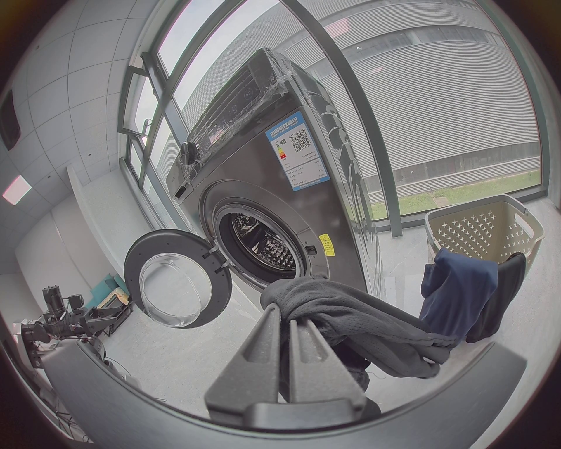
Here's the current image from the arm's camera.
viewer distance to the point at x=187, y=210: 51.9cm.
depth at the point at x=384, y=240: 84.6cm.
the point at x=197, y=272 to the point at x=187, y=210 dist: 23.7cm.
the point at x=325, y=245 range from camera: 28.7cm.
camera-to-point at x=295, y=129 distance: 19.8cm.
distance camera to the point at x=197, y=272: 50.9cm.
